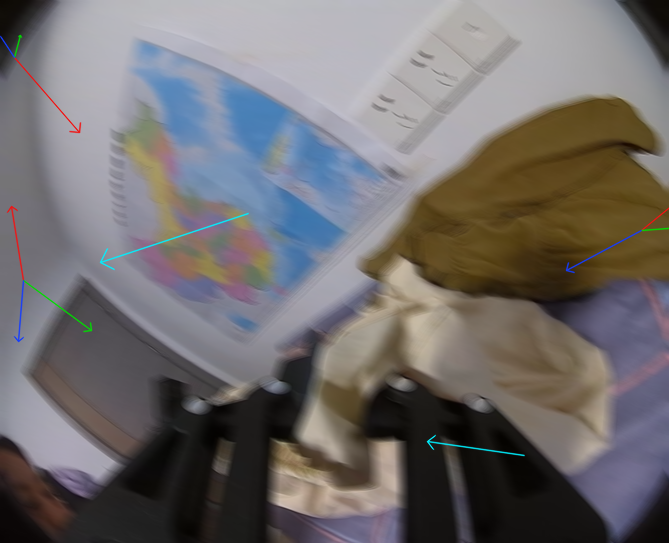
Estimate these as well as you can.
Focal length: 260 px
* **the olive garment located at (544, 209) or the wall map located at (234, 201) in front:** olive garment
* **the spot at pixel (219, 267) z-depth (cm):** 67
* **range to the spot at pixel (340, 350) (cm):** 9
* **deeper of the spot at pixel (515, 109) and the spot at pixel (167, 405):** spot at pixel (167, 405)
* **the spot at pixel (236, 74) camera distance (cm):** 29
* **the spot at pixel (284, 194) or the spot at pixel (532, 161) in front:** spot at pixel (532, 161)
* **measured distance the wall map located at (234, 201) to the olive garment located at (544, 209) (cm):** 51
